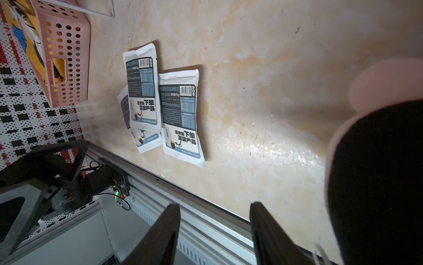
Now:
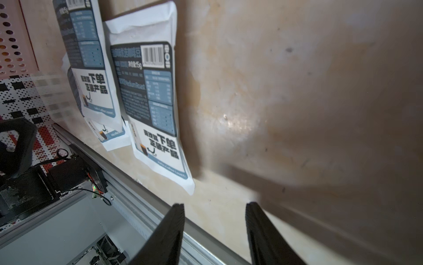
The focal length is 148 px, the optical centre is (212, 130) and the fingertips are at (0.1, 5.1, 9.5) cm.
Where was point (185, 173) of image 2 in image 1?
[199, 154]
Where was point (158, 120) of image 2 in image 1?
[185, 123]
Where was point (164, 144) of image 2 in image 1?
[188, 136]
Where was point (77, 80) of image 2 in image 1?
[133, 104]
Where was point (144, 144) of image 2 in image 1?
[173, 140]
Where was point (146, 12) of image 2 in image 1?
[184, 72]
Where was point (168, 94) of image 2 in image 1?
[193, 108]
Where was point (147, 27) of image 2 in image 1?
[184, 77]
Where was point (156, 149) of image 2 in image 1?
[182, 141]
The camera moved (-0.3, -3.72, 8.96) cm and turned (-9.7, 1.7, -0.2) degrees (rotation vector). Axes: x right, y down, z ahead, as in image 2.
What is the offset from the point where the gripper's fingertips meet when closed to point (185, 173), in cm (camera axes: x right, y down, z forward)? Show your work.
Same point in image 1: (199, 154)
Lens distortion: small
With the camera's turn undone = (199, 154) rotated by (9.7, -1.7, 0.2) degrees = (195, 129)
Disparity in y = 129 - 173 = -44 px
Pixels from centre = 129 - 130 = -1 px
Depth = (focal length × move down - pixels from centre × move ahead) / disparity = (148 × (-3.72) - (-1) × 8.96) / (-44) = (-550.56 - (-8.96)) / (-44) = -541.6 / (-44) = 12.3 cm
Right of the camera ≈ -2.3 cm
Down from the camera ≈ 3.4 cm
Offset = (right, down, depth) - fingertips = (-2.3, 3.4, 12.3) - (0.1, 5.1, 9.5) = (-2.4, -1.7, 2.8) cm
Between the fingers? no
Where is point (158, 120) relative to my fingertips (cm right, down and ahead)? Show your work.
Same point in image 1: (185, 123)
Lens distortion: small
With the camera's turn undone = (185, 123) rotated by (9.7, -1.7, 0.2) degrees = (180, 97)
Disparity in y = 97 - 120 = -23 px
Pixels from centre = 97 - 130 = -33 px
Depth = (focal length × move down - pixels from centre × move ahead) / disparity = (148 × (-3.72) - (-33) × 8.96) / (-23) = (-550.56 - (-295.68)) / (-23) = -254.88 / (-23) = 11.1 cm
Right of the camera = (x - centre x) × depth / focal length = (158 - 212) × 11.1 / 148 = -4.0 cm
Down from the camera = (y - centre y) × depth / focal length = (120 - 130) × 11.1 / 148 = -0.8 cm
Offset = (right, down, depth) - fingertips = (-4.0, -0.8, 11.1) - (0.1, 5.1, 9.5) = (-4.1, -5.9, 1.6) cm
Between the fingers? no
